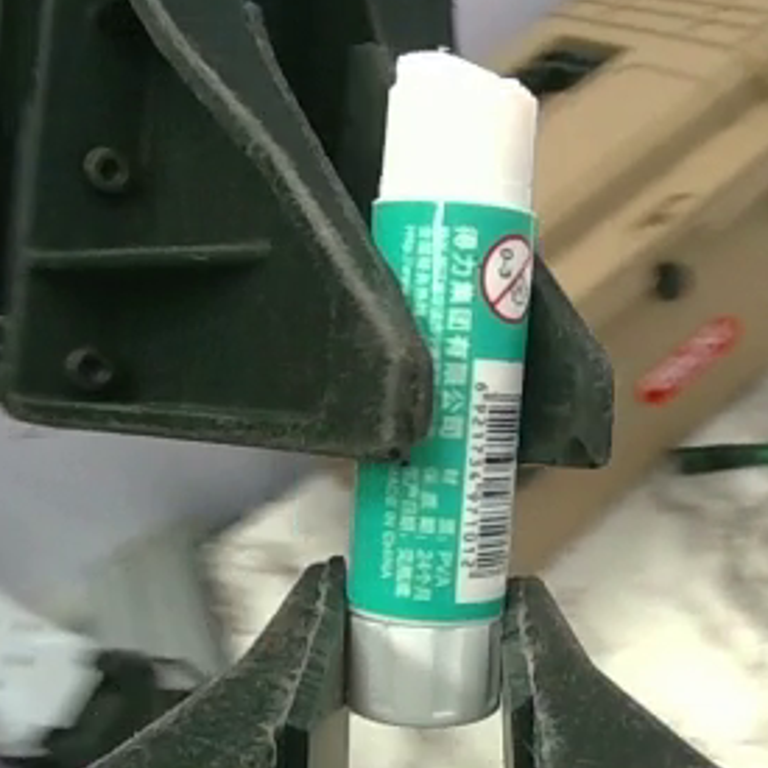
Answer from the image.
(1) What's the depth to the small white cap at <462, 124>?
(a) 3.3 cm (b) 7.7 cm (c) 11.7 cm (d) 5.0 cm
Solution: (c) 11.7 cm
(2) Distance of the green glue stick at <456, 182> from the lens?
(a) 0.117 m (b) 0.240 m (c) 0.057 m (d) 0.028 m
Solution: (a) 0.117 m
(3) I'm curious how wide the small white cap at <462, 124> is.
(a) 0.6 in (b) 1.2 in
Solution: (a) 0.6 in
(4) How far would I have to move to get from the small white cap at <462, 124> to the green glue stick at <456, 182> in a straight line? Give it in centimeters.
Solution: 0.6 cm
